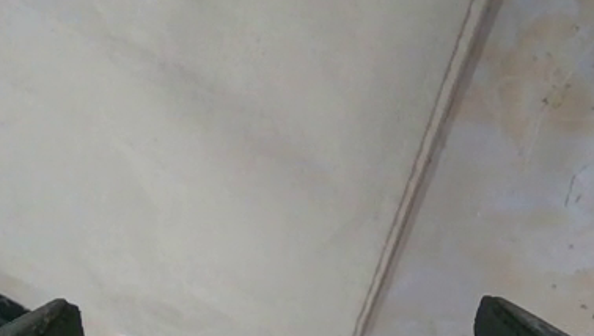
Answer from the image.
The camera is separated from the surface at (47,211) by 33 centimetres.
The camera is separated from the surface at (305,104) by 26 centimetres.
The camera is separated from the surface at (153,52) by 28 centimetres.
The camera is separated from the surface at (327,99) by 25 centimetres.
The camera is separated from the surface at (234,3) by 25 centimetres.
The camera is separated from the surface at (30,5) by 29 centimetres.
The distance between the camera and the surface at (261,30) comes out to 25 centimetres.
